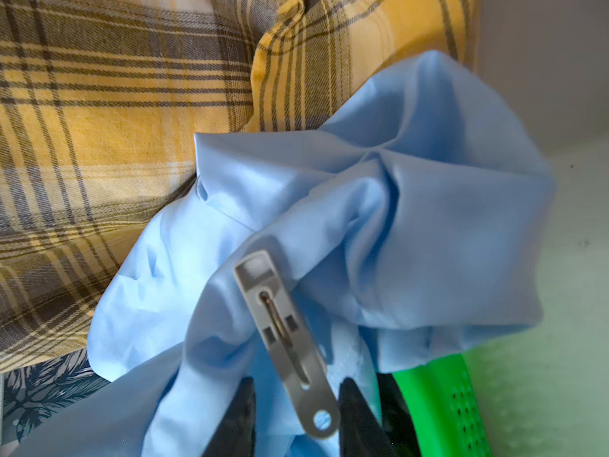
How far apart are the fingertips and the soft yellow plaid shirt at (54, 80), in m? The gap from the gripper tips to the soft yellow plaid shirt at (54, 80) is around 0.196 m.
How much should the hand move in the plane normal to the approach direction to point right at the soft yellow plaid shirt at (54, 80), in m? To center the soft yellow plaid shirt at (54, 80) on the tool axis, the gripper moves 0.135 m left and 0.083 m up.
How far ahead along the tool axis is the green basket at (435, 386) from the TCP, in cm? The forward offset of the green basket at (435, 386) from the gripper's fingertips along the tool axis is 1.1 cm.
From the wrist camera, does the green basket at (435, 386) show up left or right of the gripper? Relative to the end effector, the green basket at (435, 386) falls on the right.
